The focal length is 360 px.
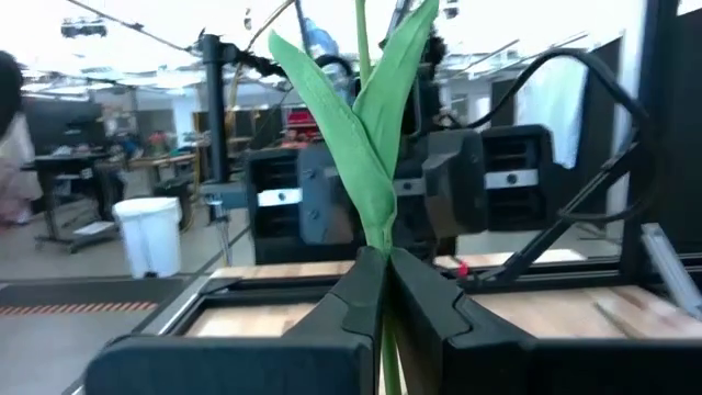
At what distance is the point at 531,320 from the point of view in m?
0.502

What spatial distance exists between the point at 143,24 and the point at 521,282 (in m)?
5.011

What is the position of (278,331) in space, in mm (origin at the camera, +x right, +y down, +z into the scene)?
(-108, 187, 504)

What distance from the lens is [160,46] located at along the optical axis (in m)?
4.409

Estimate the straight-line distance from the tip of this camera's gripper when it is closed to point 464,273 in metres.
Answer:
0.543

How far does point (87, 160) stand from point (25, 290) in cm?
142.9

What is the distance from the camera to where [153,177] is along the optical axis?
4.171 m

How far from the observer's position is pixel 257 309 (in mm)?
565

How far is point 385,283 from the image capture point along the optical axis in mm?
86

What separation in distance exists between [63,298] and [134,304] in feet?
1.849

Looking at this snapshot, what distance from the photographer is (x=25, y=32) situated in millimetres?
4016

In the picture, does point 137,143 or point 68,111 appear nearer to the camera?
point 68,111

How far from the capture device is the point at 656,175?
0.534 metres

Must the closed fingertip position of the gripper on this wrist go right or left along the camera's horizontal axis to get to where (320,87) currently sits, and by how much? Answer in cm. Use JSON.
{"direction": "left", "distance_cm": 2.1}

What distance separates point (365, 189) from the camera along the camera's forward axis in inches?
4.28

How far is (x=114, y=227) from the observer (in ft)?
12.112

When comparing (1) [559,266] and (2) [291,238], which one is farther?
(1) [559,266]

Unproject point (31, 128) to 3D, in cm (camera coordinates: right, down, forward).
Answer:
(-287.7, -63.9, 312.7)

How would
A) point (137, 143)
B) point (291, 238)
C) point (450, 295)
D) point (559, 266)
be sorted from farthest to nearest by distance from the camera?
point (137, 143), point (559, 266), point (291, 238), point (450, 295)

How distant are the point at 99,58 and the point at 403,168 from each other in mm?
5432

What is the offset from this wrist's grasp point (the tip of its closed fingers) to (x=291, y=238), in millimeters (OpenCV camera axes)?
(-50, 5, 115)

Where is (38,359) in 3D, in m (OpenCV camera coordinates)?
(-1.596, 0.803, 1.780)

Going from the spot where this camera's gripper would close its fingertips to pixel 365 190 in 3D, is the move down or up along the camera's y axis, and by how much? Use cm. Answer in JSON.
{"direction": "up", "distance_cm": 2.2}

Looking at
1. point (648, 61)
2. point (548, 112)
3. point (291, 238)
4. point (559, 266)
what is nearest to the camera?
point (291, 238)

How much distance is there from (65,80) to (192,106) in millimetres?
1425

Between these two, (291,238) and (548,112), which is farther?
(548,112)

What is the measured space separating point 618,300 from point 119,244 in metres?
4.051
